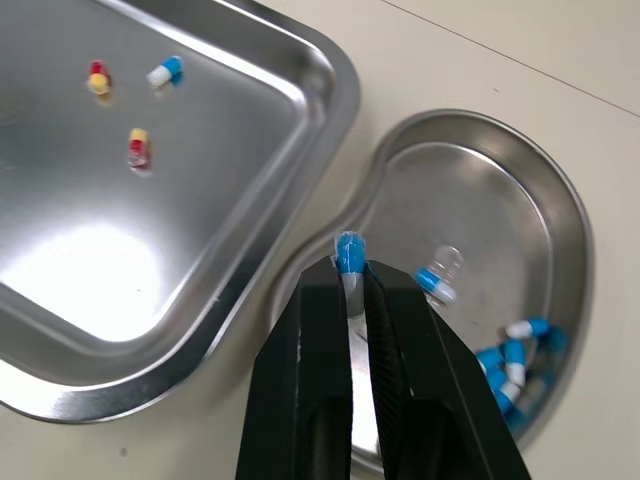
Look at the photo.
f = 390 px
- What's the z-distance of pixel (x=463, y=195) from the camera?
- It's about 21.5 cm away.
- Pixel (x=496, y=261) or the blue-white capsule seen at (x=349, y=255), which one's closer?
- The nearer one is the blue-white capsule seen at (x=349, y=255).
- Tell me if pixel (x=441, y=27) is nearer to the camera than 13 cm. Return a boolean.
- False
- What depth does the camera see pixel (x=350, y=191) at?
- Approximately 21.0 cm.
